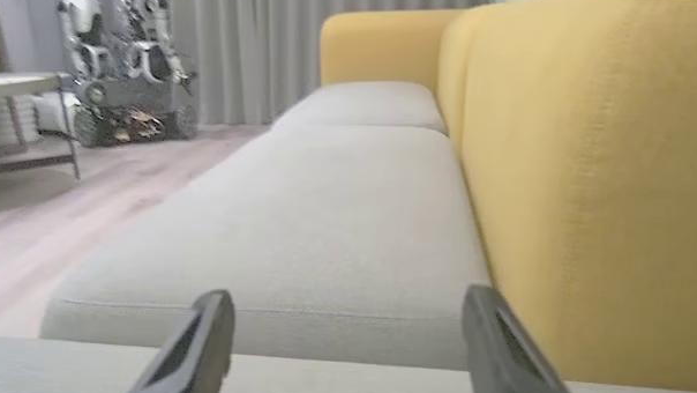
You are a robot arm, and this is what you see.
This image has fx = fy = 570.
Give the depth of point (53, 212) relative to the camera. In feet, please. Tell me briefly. 6.9 ft.
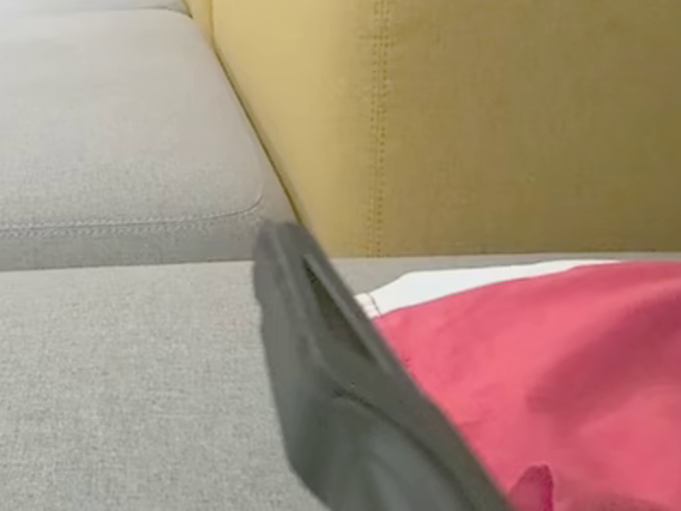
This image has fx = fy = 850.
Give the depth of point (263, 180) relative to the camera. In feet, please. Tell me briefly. 2.6 ft.
